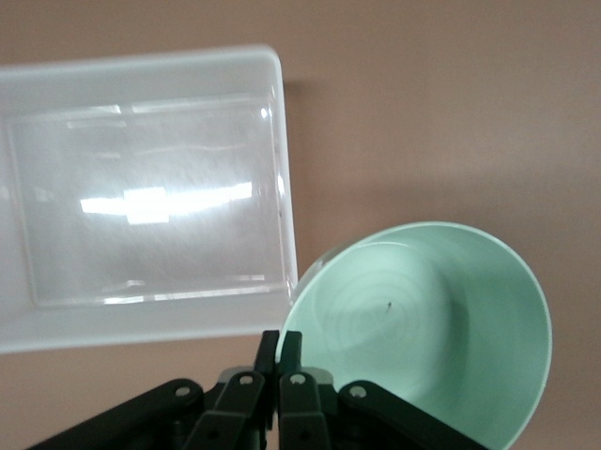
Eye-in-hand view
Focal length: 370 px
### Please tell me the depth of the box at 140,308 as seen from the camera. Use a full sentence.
In camera coordinates, the box at 140,308 has a depth of 15.9 inches.

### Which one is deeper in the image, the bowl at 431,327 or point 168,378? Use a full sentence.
Between the bowl at 431,327 and point 168,378, the one that lies farther from the camera is point 168,378.

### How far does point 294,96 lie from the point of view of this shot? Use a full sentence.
From the lens, point 294,96 is about 15.4 inches away.

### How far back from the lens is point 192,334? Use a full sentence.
Looking through the camera, point 192,334 is about 12.5 inches away.

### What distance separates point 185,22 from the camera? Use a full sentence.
The distance from the camera to point 185,22 is 15.1 inches.

